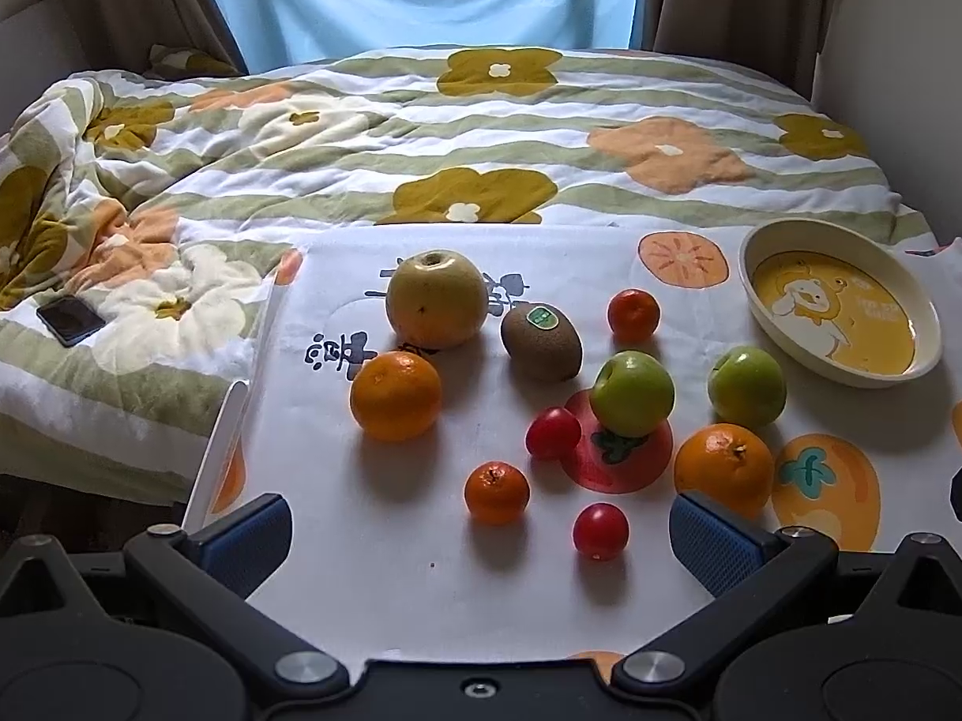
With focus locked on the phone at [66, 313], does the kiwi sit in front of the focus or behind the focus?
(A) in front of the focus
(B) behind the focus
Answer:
(A) in front of the focus
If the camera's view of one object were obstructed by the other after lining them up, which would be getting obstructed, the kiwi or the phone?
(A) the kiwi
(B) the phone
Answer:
(B) the phone
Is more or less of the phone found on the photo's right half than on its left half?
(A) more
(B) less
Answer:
(B) less
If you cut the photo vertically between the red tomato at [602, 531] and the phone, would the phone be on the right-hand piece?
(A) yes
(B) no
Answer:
(B) no
